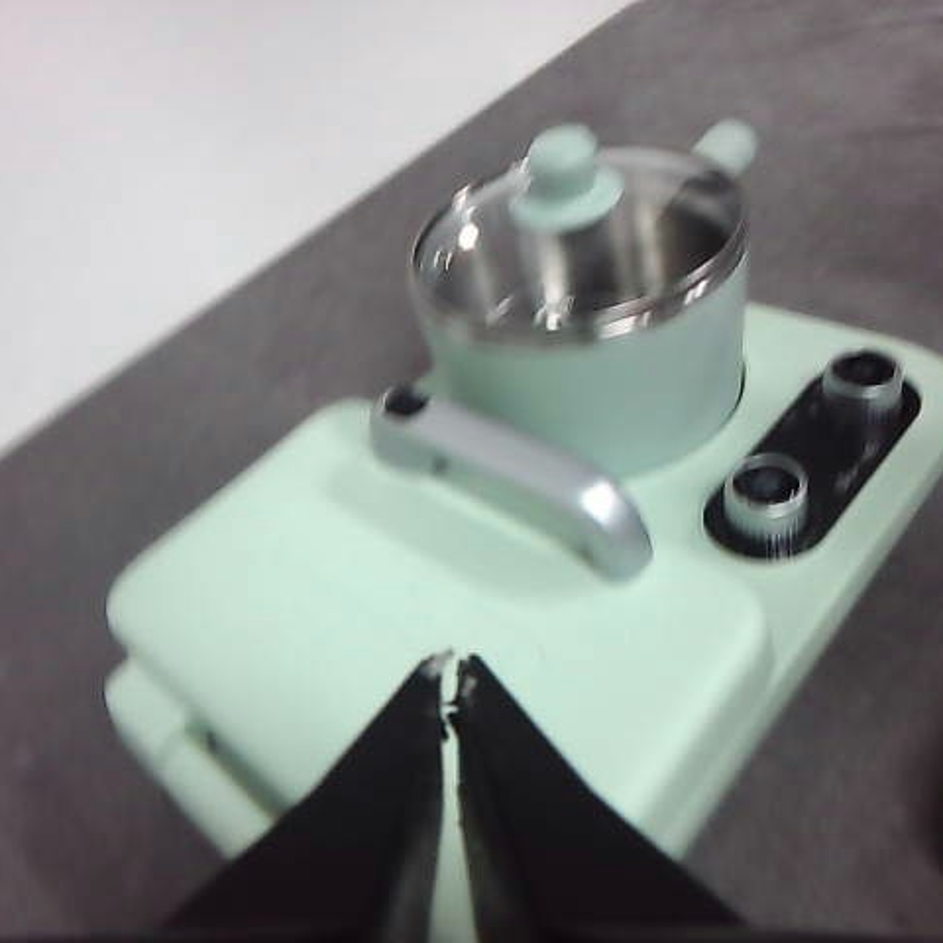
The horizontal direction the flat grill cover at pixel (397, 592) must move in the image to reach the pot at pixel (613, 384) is right.
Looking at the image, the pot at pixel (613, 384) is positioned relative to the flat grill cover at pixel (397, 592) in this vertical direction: up.
